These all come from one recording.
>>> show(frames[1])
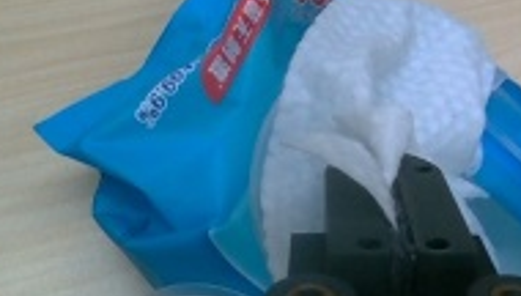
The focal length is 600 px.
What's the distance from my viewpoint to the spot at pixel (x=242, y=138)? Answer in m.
about 0.18 metres
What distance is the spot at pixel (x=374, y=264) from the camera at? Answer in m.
about 0.08 metres
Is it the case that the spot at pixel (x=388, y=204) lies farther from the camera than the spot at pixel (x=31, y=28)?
no
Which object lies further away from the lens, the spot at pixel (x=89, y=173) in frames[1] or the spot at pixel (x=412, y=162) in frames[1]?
the spot at pixel (x=89, y=173) in frames[1]
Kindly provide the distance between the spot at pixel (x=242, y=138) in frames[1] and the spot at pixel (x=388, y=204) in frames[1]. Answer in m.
about 0.09 metres
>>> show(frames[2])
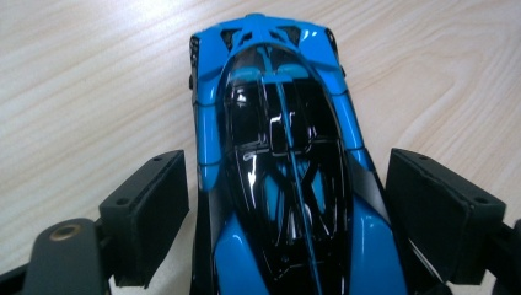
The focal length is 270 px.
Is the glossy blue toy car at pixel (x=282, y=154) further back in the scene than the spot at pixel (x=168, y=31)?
no
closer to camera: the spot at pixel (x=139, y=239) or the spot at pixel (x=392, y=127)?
the spot at pixel (x=139, y=239)
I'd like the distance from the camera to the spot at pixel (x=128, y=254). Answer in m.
about 0.06 metres
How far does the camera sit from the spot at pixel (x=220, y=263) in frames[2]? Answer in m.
about 0.07 metres
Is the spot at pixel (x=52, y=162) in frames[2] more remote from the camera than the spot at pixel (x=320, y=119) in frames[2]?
yes
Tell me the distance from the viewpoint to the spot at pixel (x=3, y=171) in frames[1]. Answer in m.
about 0.21 metres
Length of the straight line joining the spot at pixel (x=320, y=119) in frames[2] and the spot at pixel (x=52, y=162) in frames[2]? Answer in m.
about 0.12 metres
